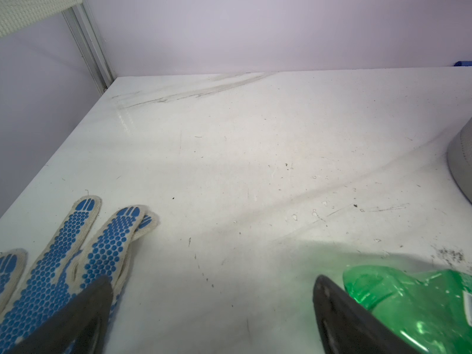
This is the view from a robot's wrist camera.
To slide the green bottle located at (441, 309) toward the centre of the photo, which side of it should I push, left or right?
right
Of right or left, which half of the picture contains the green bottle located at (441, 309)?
right
